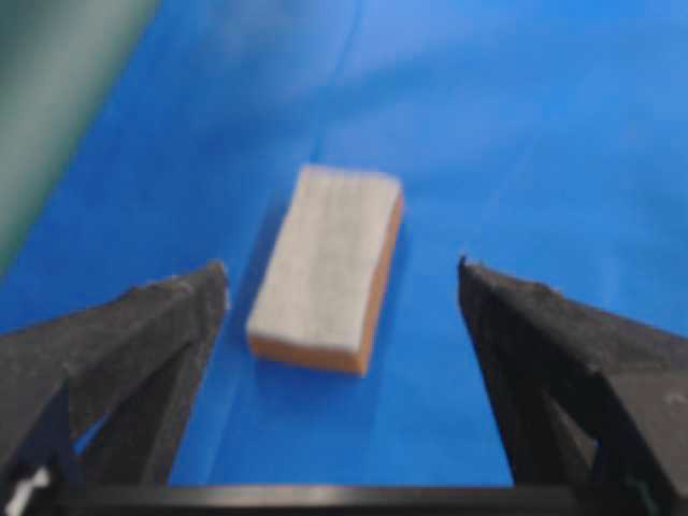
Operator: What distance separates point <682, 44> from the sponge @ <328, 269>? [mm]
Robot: 275 millimeters
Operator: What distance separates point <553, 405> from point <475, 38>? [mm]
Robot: 370 millimeters
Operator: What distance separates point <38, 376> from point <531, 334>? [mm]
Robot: 77 millimeters
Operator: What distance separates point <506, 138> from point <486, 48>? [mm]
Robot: 78 millimeters
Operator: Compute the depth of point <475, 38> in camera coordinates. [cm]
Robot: 45.2 centimeters
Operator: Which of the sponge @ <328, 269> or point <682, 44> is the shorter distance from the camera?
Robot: the sponge @ <328, 269>
